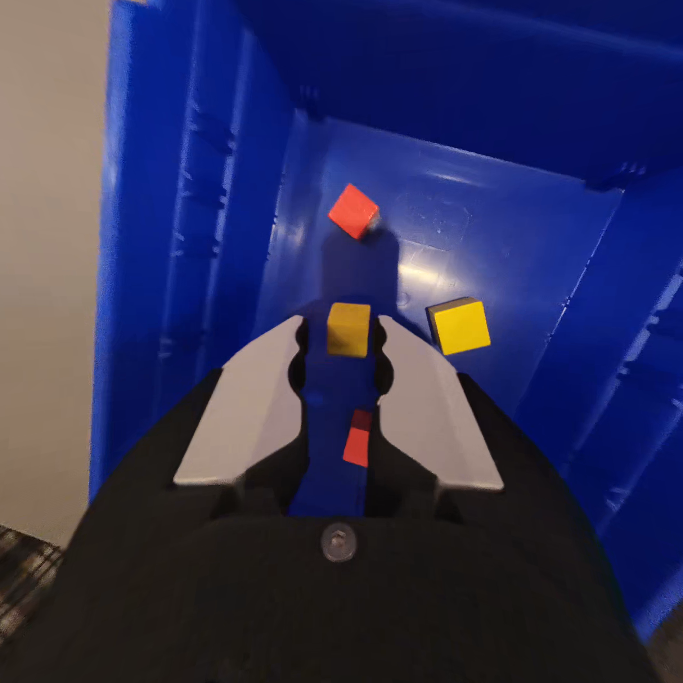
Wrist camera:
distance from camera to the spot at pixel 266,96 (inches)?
Depth: 5.5 in.

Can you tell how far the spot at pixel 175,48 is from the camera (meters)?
Estimated at 0.093 m.

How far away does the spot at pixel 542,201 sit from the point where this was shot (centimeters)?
Approximately 15.8 cm.

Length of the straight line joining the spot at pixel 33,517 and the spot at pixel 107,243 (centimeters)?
It comes to 37.2 cm.

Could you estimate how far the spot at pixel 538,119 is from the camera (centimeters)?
Roughly 12.1 cm.

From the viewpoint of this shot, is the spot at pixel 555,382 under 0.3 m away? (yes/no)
Yes

